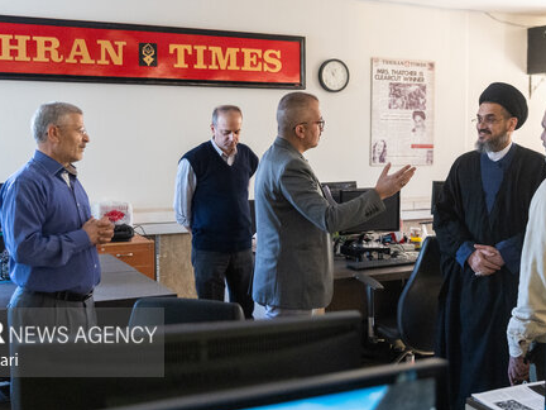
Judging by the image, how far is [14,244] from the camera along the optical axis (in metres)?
2.26

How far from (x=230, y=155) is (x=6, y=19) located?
6.86 ft

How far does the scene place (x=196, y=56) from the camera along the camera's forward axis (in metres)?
5.36

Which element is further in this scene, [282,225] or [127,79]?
[127,79]

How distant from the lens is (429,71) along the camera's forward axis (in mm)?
6415

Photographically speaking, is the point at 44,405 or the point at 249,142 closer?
the point at 44,405

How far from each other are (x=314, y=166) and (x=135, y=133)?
5.56 feet

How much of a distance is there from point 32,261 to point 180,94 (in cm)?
331

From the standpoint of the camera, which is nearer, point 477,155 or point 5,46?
point 477,155

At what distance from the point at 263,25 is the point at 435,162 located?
2288 millimetres

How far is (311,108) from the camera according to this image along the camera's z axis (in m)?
2.56

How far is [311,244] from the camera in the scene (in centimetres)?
255

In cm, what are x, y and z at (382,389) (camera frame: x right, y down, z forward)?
(13, 22, 78)

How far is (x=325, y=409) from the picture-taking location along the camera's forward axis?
76 cm

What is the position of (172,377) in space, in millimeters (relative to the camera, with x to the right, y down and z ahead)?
(-145, 249, 926)

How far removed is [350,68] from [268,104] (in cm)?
93

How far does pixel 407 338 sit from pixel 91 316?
178 cm

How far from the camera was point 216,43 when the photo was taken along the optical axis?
5.42m

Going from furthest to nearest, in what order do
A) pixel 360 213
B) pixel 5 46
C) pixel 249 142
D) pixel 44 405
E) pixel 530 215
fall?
pixel 249 142
pixel 5 46
pixel 360 213
pixel 530 215
pixel 44 405

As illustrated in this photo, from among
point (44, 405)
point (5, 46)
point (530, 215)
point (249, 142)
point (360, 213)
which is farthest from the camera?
point (249, 142)

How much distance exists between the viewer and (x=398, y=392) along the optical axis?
0.80 metres

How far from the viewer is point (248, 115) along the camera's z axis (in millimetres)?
5635

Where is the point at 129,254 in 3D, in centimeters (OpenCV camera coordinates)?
(-106, 37, 470)
